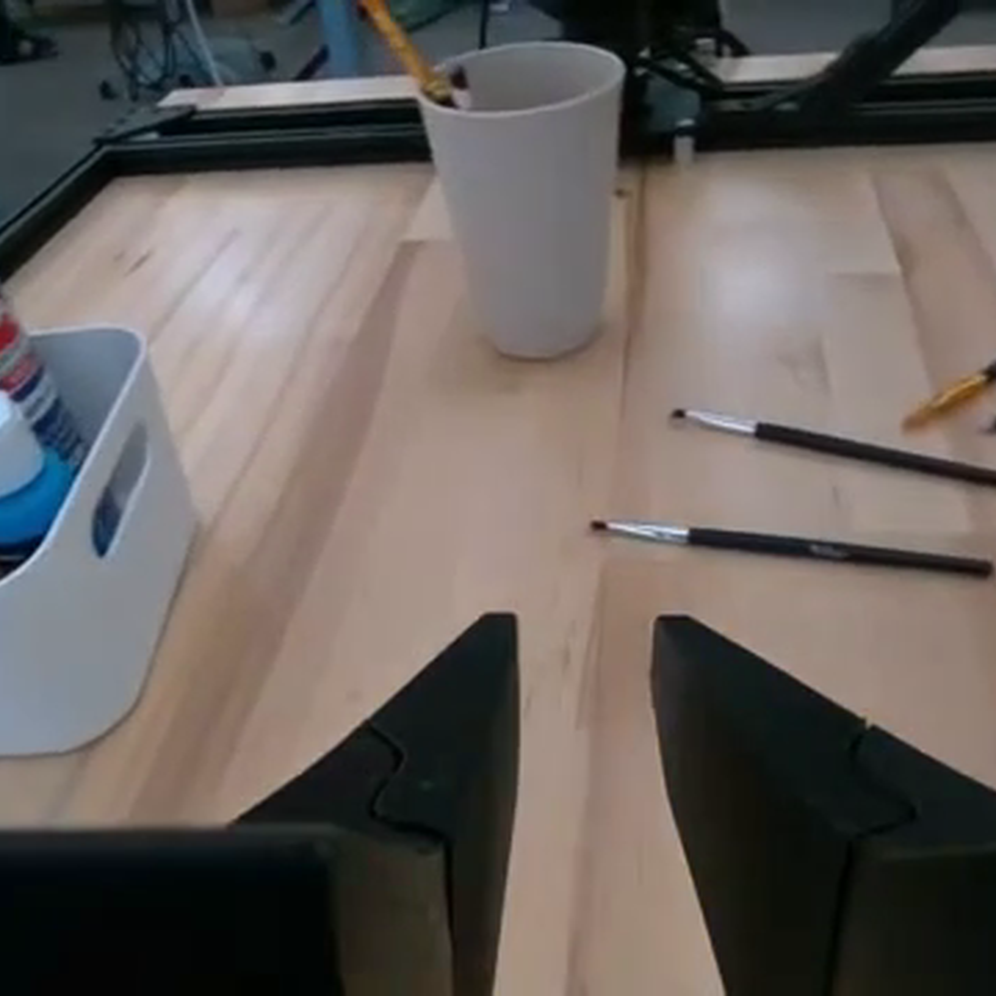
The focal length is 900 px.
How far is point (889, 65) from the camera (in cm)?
54.1
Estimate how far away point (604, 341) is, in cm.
43.6
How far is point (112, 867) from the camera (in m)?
0.035
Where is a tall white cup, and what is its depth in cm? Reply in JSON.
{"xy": [529, 142], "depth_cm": 33.6}
